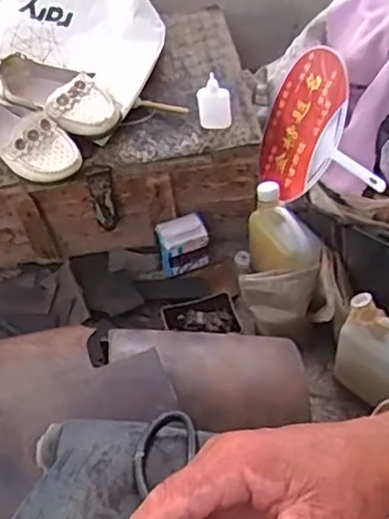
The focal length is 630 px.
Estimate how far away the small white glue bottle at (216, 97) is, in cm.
87.2
